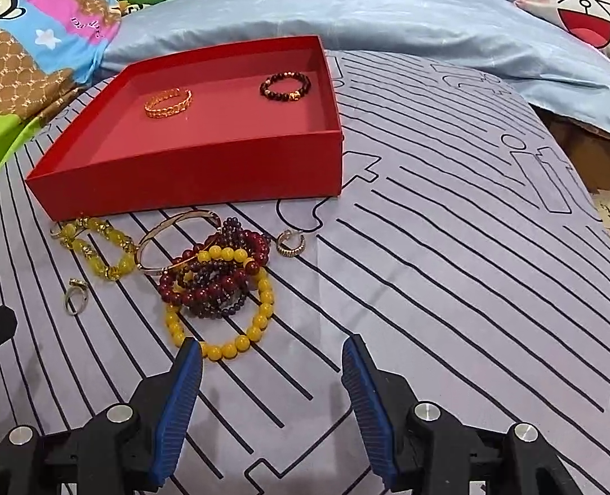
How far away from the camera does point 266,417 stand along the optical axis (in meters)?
0.146

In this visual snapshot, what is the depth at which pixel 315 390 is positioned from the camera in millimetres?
153

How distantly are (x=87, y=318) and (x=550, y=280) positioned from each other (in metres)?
0.291

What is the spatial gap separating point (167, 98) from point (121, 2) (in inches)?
32.68

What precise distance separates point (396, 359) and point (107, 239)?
0.687 ft

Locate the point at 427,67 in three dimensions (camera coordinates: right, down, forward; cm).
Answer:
(16.6, -23.8, 39.9)

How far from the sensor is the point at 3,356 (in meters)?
0.162

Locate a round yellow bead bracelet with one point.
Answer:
(225, 332)

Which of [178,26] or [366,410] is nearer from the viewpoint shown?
[366,410]

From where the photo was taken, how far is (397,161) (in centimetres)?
26.0

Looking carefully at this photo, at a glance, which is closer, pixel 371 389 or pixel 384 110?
pixel 371 389

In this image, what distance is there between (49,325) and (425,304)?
0.233 metres

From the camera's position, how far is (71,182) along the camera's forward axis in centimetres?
21.1

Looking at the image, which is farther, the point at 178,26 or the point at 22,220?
the point at 178,26

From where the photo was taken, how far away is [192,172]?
0.697 ft

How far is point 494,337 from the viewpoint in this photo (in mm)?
162

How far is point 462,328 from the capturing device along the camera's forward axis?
16.7 centimetres

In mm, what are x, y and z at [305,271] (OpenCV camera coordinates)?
(0, 14, 199)
